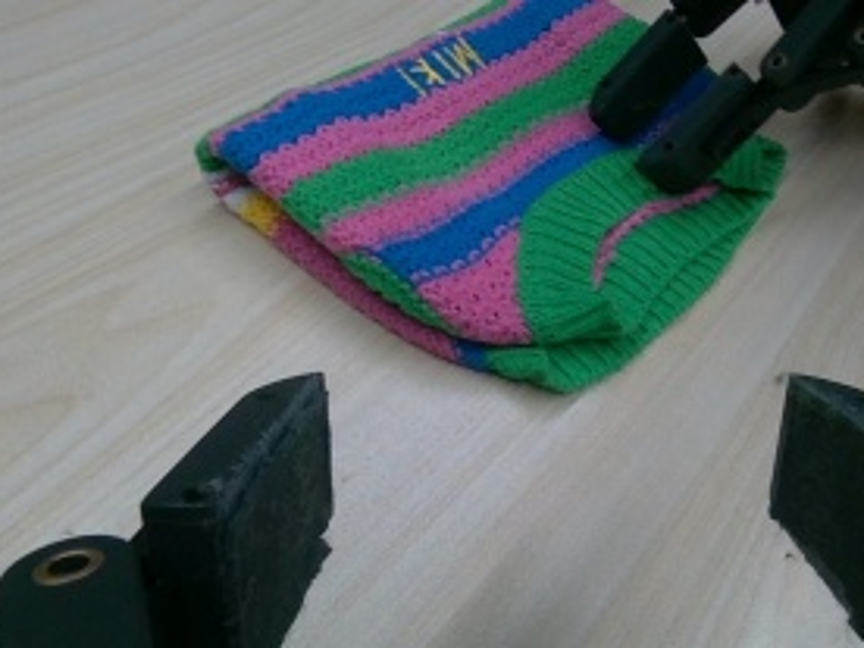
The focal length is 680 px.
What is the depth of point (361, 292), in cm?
19.1
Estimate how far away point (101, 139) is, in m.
0.225
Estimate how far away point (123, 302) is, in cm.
18.6
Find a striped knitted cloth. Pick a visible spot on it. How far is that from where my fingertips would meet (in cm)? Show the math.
Where the fingertips would meet: at (552, 421), depth ~ 11.4 cm
Striped knitted cloth: at (427, 176), depth ~ 20.8 cm
Ahead = object depth - fingertip depth = 20.8 - 11.4 = 9.4 cm
Right of the fingertips ~ -3.0 cm
Down from the fingertips ~ -6.8 cm
Distance = sqrt(ahead**2 + right**2 + down**2) = sqrt(9.4**2 + (-3.0)**2 + (-6.8)**2) = 12.0 cm
